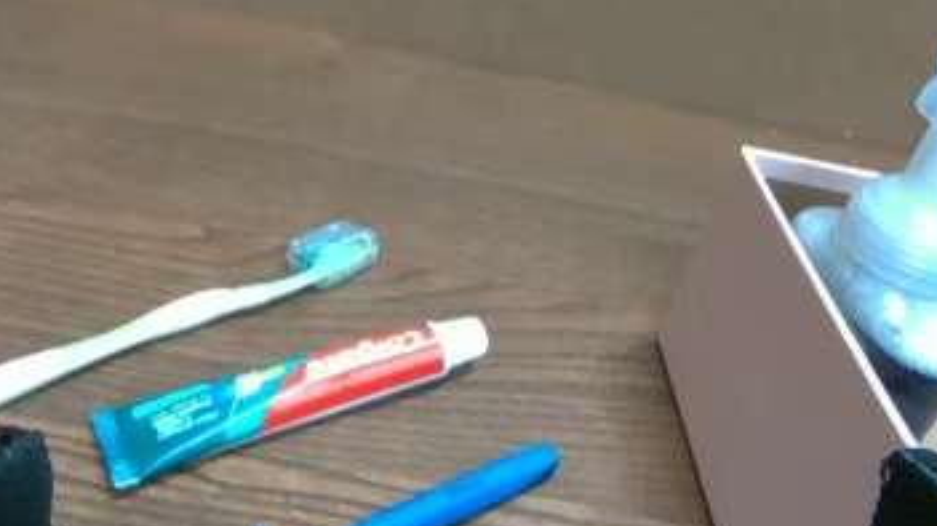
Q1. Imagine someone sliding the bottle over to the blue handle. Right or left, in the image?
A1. left

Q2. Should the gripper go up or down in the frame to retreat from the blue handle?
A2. up

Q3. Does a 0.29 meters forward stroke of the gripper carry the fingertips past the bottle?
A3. yes

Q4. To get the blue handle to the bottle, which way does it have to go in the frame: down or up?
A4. up

